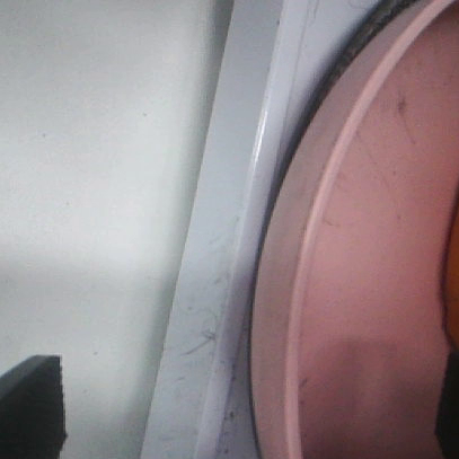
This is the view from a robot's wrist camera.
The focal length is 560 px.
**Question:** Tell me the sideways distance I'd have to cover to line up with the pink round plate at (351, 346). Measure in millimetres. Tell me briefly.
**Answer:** 30 mm right, more or less.

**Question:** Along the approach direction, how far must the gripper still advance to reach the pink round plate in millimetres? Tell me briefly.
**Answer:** Approximately 44 mm.

